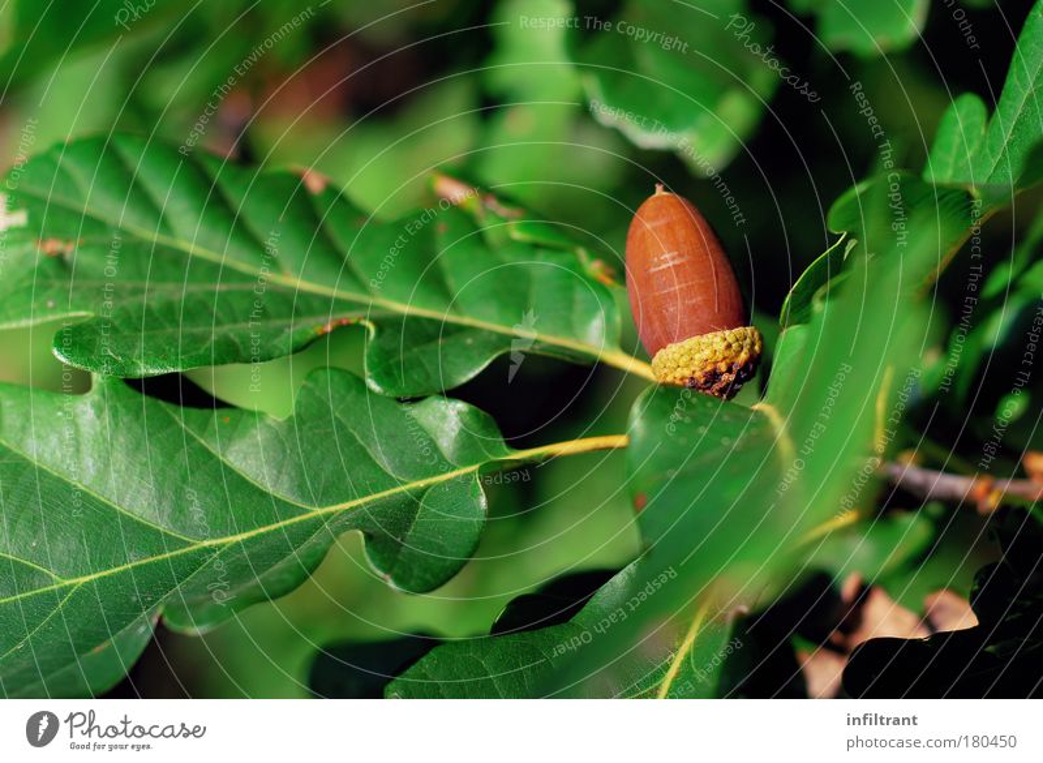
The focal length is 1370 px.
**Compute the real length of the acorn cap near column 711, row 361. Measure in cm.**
Roughly 1.5 cm

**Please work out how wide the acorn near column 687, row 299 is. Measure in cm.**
Roughly 1.5 cm

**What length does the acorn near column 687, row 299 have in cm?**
Roughly 3.0 cm

